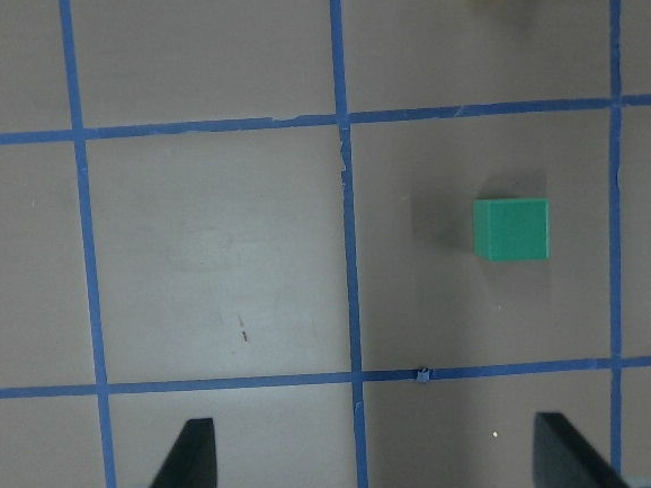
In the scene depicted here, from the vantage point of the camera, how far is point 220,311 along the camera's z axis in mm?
486

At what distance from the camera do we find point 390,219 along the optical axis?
0.474 metres

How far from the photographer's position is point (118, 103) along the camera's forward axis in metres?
0.468

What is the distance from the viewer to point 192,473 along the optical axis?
0.405ft

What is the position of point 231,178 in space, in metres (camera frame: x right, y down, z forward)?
(-0.085, -0.059, 0.473)

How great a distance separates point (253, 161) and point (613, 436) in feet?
1.386

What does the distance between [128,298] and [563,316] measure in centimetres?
40.2

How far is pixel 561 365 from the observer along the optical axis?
484mm

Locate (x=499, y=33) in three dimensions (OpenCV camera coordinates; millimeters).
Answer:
(152, -185, 455)

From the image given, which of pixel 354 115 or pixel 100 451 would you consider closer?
pixel 354 115

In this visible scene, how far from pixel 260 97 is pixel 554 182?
0.274 meters

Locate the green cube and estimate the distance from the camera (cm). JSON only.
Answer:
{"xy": [513, 230], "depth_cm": 42.3}

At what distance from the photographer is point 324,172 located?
0.471 metres

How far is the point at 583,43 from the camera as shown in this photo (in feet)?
1.490

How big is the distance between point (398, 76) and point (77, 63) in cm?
28.6

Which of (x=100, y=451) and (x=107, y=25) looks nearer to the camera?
(x=107, y=25)

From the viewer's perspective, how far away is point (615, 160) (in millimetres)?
464
